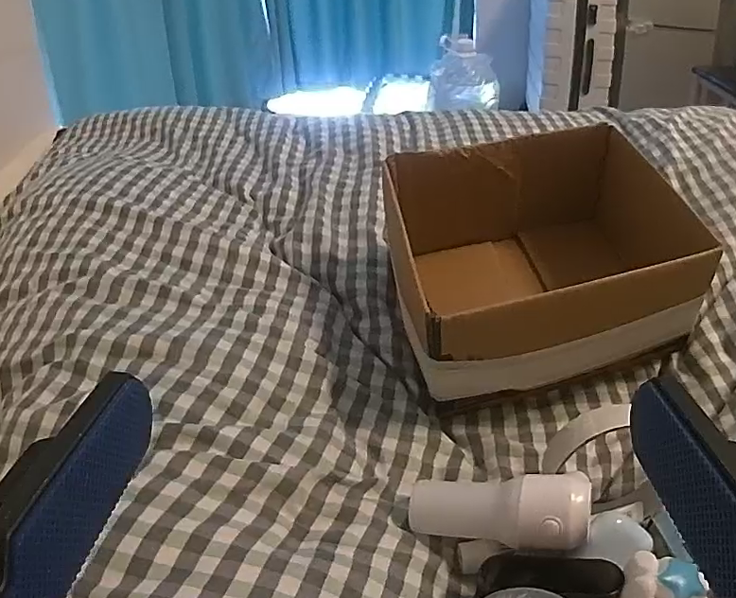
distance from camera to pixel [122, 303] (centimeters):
41
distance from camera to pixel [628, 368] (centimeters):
42
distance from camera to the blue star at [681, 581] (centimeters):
23
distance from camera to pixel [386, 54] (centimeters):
242
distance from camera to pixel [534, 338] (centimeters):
36
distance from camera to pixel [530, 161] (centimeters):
49
